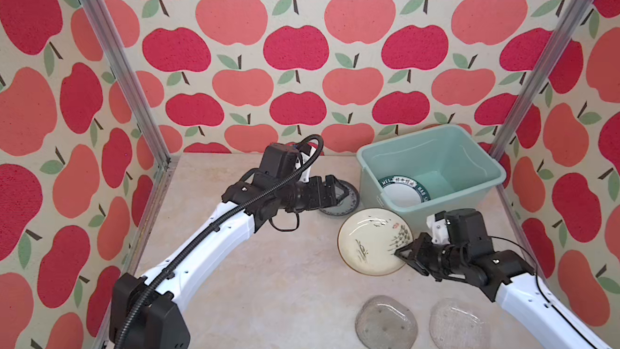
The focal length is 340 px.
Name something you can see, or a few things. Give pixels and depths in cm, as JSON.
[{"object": "grey glass plate", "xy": [385, 327], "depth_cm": 86.7}, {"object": "clear glass plate", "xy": [459, 329], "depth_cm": 85.7}]
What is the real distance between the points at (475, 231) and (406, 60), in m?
0.594
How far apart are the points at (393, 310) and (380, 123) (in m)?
0.610
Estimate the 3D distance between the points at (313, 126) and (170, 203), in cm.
54.1
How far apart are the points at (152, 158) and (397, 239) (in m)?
0.906
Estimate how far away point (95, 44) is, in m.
0.900
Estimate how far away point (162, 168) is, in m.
1.265
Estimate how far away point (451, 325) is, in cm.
86.2
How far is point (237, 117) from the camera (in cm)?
115.3
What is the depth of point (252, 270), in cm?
96.4
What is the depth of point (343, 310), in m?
0.892
